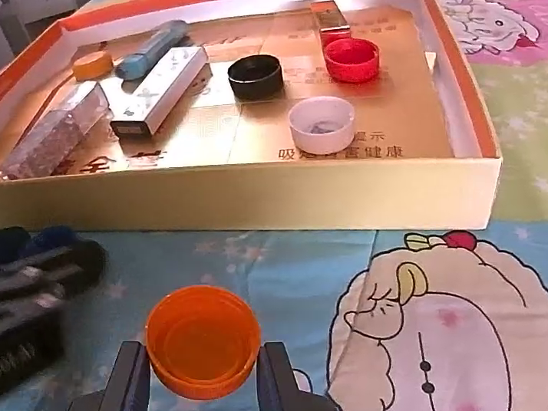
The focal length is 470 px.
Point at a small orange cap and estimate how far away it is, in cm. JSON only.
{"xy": [204, 337], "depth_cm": 12.2}
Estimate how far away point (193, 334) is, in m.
0.122
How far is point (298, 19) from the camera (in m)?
0.307
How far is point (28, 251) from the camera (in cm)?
19.6
